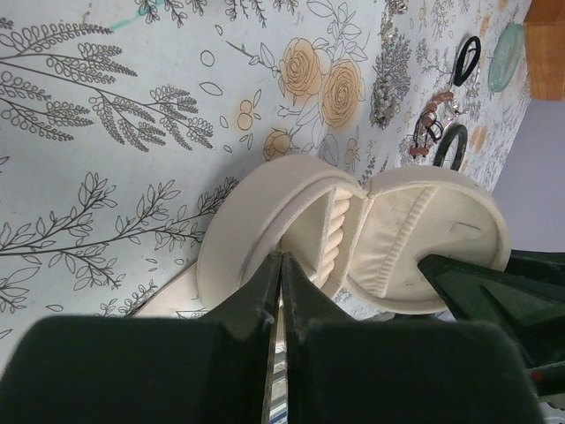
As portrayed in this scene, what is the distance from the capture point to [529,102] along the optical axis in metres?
0.636

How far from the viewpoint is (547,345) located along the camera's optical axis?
0.191 metres

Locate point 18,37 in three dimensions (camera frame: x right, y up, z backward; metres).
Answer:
(-0.071, 0.047, -0.090)

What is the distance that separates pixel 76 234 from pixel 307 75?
5.07 inches

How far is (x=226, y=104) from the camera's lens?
5.73 inches

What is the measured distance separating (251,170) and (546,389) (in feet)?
0.677

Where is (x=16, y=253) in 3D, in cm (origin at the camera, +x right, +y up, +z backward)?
(-8.4, -1.2, -10.7)

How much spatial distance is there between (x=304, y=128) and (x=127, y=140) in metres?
0.097

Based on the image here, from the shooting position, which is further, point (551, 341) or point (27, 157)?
point (551, 341)

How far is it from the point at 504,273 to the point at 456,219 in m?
0.041

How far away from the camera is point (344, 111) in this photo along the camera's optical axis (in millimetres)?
210

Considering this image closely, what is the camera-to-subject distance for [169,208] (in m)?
0.142

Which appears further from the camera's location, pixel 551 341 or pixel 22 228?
pixel 551 341

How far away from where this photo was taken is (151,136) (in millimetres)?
126

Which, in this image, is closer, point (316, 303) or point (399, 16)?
point (316, 303)

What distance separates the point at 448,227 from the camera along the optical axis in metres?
0.204

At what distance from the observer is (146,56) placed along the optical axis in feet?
0.378
